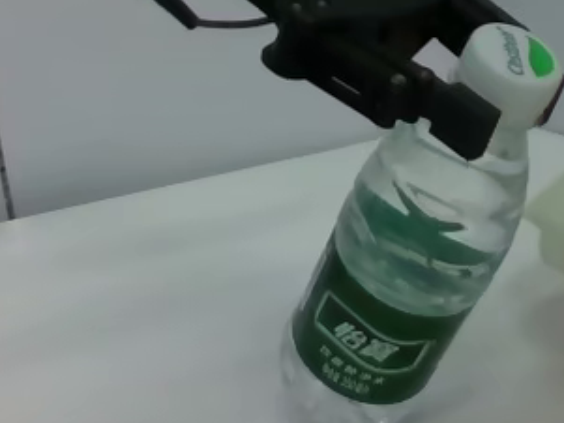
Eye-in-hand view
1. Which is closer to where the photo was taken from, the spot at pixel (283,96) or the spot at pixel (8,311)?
spot at pixel (8,311)
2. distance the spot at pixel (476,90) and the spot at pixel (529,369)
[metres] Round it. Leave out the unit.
0.17
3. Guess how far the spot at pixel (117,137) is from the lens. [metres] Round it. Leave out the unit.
0.89
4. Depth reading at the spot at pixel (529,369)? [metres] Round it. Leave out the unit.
0.49
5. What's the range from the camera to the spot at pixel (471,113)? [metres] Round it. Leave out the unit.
0.35
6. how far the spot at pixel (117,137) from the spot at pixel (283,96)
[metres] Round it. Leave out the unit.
0.14
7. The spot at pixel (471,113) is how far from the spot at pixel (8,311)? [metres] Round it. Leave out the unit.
0.39
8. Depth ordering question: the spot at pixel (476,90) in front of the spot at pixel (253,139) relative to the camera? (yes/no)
Yes.
